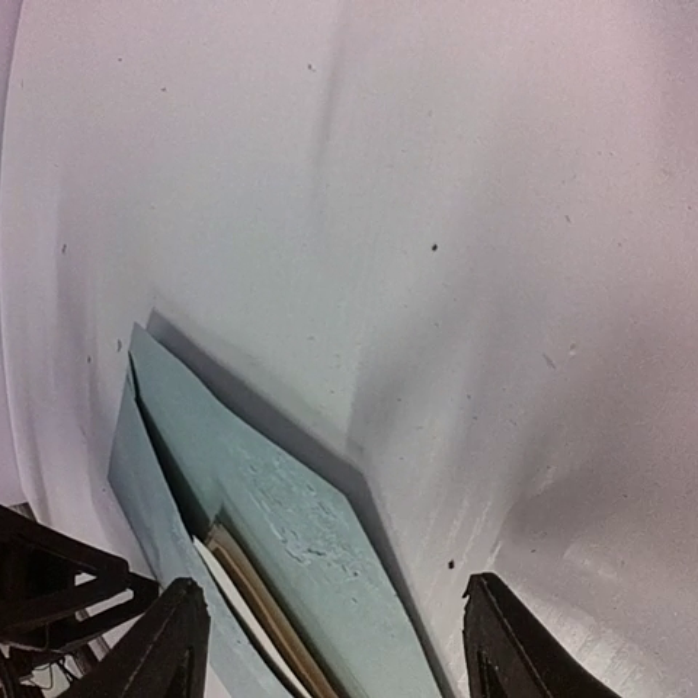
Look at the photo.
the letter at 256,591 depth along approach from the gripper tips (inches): 1.9
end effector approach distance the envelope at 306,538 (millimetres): 46
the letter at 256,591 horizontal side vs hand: left
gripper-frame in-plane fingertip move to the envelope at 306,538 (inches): 0.4 left / 1.2 down
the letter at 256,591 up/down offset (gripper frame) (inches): 2.4 down
